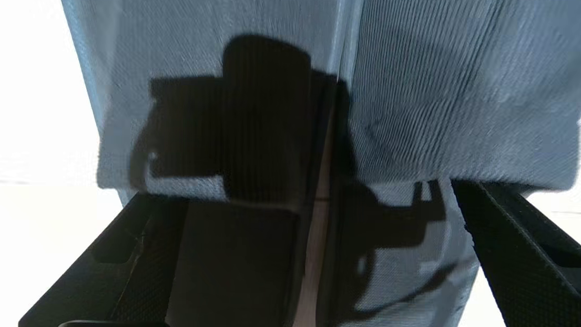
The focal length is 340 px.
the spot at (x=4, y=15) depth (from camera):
133 mm
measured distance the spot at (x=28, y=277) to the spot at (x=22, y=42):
114 mm
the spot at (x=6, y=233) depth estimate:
163 mm
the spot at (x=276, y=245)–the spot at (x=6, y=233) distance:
130 mm
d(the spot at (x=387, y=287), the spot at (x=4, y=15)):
192 mm
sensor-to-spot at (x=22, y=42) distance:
137 mm
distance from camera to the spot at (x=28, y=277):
172 mm
